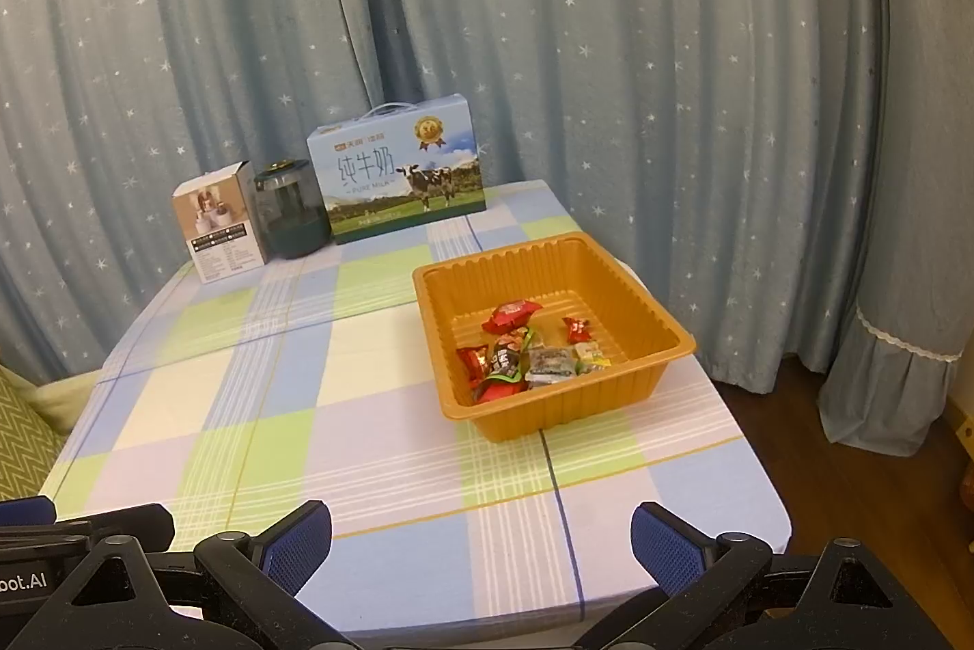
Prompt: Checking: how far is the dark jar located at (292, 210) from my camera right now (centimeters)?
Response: 81.3 cm.

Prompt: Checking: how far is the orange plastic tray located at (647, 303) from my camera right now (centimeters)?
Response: 45.7 cm.

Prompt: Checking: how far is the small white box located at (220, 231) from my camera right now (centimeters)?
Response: 79.9 cm.

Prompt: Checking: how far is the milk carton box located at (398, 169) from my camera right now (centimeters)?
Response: 79.7 cm.

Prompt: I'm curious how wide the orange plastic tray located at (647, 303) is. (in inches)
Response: 8.5 in.

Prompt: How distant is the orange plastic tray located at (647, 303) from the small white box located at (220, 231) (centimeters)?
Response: 73.5 cm.

